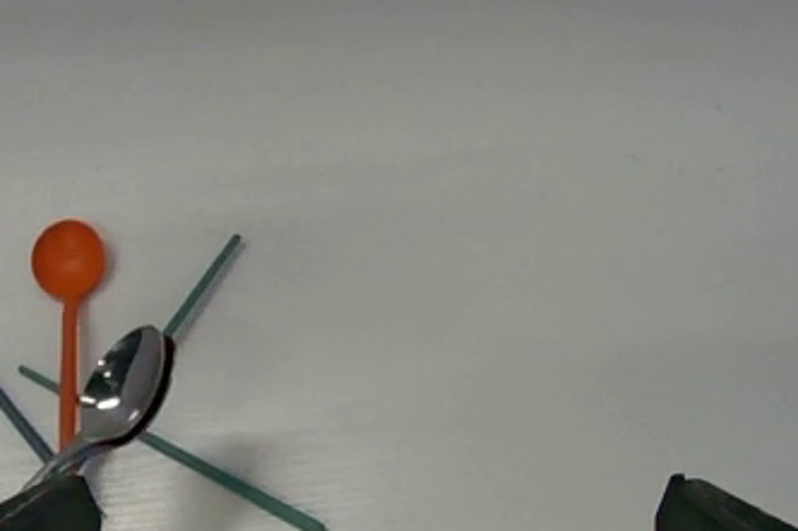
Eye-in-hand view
> Would moving the gripper 0.1 metres in its pointing direction leave it still before the orange spoon?
yes
> Operator question: is the thin teal stick at 167,448 to the gripper's left in this view?
yes
> Depth to the thin teal stick at 167,448, please. (in m) Digits only.
0.467
> Side of the orange spoon with respect to the end effector: left or right?
left
